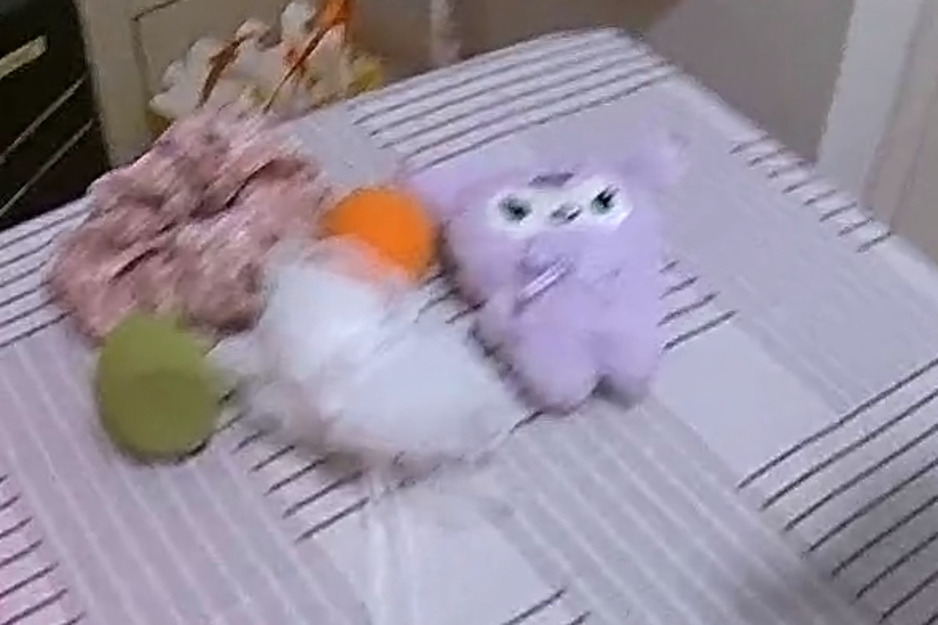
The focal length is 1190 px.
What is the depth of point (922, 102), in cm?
100.9
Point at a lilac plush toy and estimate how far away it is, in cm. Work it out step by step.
Location: (549, 251)
Edges: (467, 295), (660, 275)
Size in pixels = √((660 - 467)² + (295 - 275)²) = 194 px
Physical size ≈ 6.7 cm
Distance from the camera = focal length · physical size / size in pixels = 1190 · 6.7 / 194 = 41.1 cm
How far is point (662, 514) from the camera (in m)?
0.371
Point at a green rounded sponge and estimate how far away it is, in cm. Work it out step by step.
Location: (158, 394)
Edges: (159, 314), (159, 459)
Size in pixels = 459 - 314 = 145 px
Physical size ≈ 4.6 cm
Distance from the camera = focal length · physical size / size in pixels = 1190 · 4.6 / 145 = 37.8 cm
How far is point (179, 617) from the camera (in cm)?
34.2
